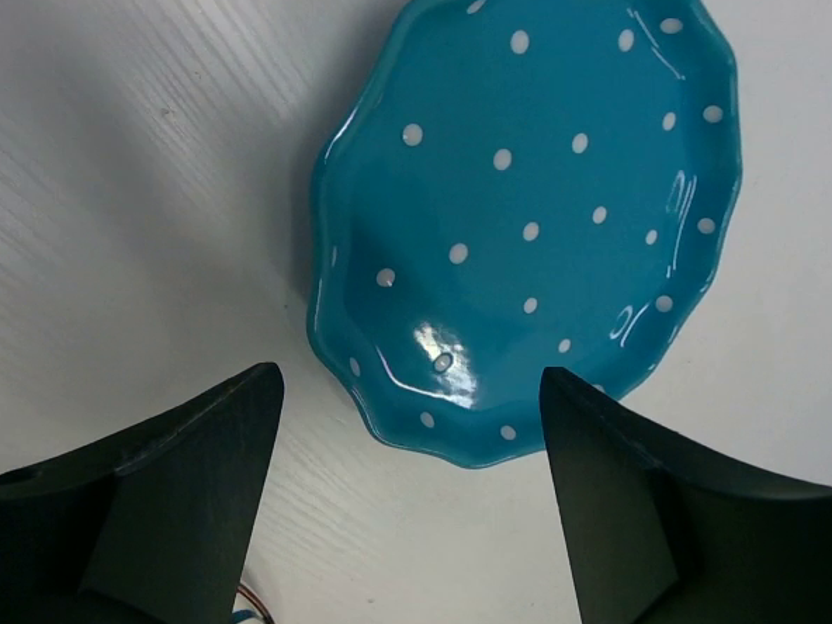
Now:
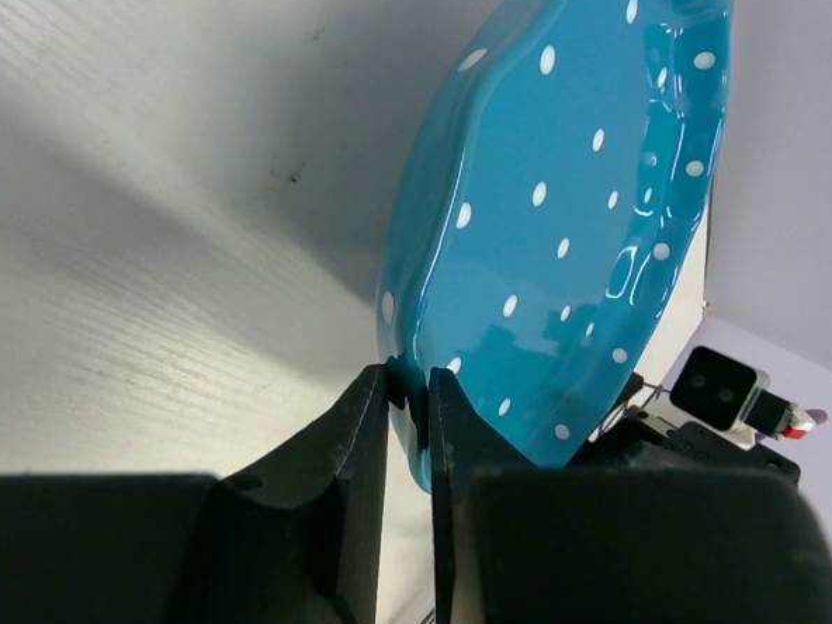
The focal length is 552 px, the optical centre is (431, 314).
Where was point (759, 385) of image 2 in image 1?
out of view
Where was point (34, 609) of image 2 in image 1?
on the gripper
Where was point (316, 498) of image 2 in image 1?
on the gripper
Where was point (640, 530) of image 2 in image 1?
on the gripper
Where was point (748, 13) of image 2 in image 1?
out of view
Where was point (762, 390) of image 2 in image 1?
out of view
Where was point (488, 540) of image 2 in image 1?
on the gripper
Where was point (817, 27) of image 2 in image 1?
out of view
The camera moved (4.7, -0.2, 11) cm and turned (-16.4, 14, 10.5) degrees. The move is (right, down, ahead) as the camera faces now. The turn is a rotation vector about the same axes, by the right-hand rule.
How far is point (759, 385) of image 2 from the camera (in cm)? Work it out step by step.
In image 1: out of view, so can't triangulate
Estimated depth ≈ 31.2 cm
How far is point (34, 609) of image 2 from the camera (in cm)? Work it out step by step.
In image 1: it moves with the camera, so can't triangulate
Estimated depth ≈ 2.9 cm
